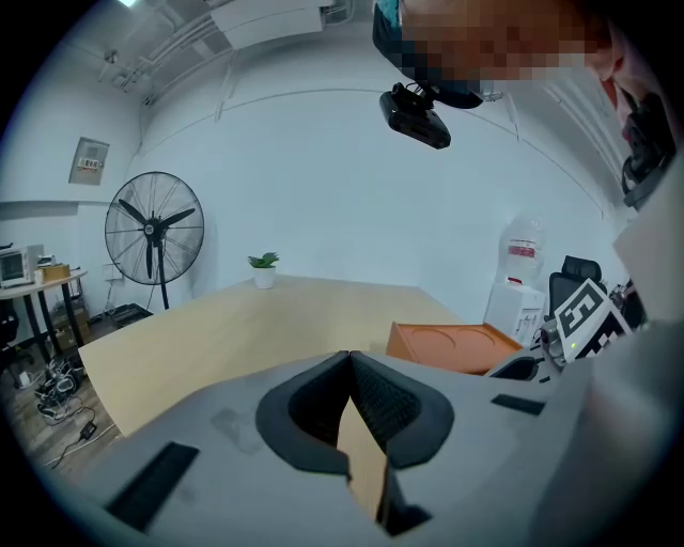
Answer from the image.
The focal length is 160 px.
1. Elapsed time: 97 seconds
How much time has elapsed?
97 seconds have elapsed.
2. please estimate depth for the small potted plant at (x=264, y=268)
636 mm.
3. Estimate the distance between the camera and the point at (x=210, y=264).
1005 mm.
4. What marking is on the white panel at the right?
It has a black and white blocky square pattern, like a printed marker.
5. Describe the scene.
A gripper with dark jaws points toward a pale wooden table in a white-walled room. Various items stand on and around the table, including greenery, an orange tray and a large fan. Part of a person with a blurred face is visible at the top right.
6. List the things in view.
In view are a gripper, a table, a potted plant, an orange tray, a black fan, a water dispenser, a chair, cables and part of a person.
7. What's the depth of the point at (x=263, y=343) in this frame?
309 mm.
